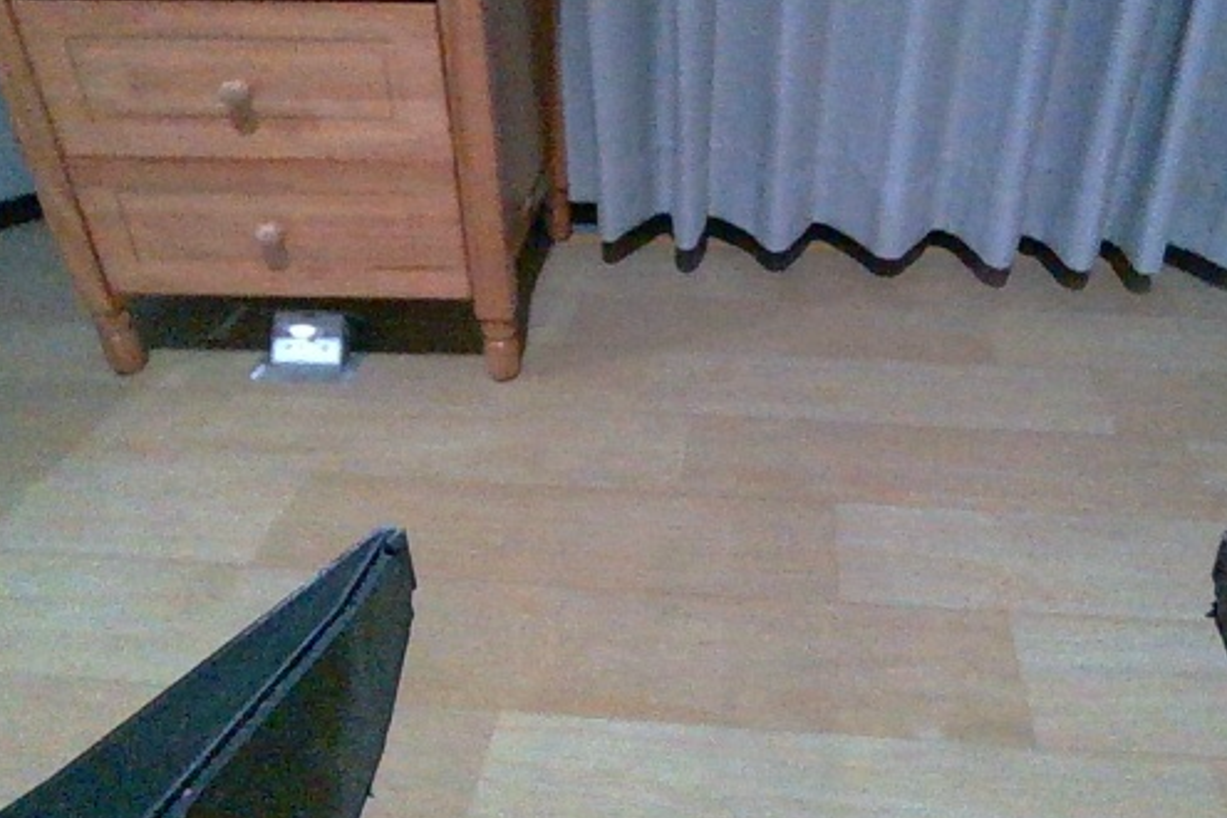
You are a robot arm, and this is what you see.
### Estimate the actual length of the drawer at 140,78.
38 cm

### What's the minimum gripper opening that fits around the drawer at 140,78?
15 cm

### How much distance separates the camera from the drawer at 140,78?
89 cm

